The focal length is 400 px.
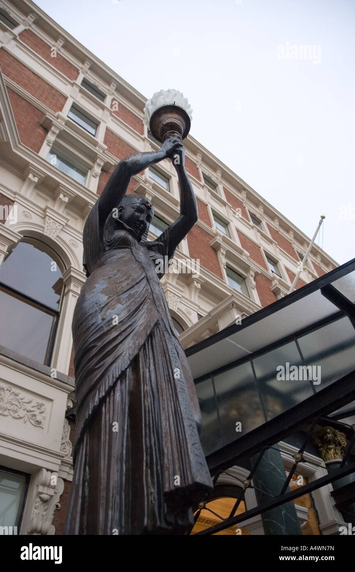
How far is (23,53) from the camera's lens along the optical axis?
47.7 feet

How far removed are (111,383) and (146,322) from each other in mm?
355

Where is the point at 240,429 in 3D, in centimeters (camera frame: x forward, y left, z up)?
(562, -87, -199)

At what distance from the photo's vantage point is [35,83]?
1398 centimetres

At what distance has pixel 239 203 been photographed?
74.0 ft

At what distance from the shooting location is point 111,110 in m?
17.4

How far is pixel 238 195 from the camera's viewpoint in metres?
23.0

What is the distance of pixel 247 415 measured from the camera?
5699 millimetres

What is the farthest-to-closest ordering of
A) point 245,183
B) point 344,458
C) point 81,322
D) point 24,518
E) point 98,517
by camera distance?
point 245,183 → point 24,518 → point 344,458 → point 81,322 → point 98,517

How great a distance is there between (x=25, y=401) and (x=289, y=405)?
12.9 ft

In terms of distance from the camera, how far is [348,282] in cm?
553

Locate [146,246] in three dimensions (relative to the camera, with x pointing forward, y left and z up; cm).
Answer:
(257, 20, 25)

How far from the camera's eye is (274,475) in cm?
627

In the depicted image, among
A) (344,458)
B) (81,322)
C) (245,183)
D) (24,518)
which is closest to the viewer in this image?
(81,322)

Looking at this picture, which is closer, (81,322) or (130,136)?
(81,322)

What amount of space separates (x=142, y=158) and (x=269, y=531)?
573 centimetres

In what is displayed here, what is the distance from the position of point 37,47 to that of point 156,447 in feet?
59.8

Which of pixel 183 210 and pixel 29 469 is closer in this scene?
pixel 183 210

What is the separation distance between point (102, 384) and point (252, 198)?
23468mm

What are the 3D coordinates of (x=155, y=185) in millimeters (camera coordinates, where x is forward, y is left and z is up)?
(15711, 842, 3920)

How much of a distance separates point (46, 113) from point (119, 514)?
1360cm

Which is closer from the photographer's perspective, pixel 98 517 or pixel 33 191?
pixel 98 517

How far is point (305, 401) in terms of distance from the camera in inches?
190
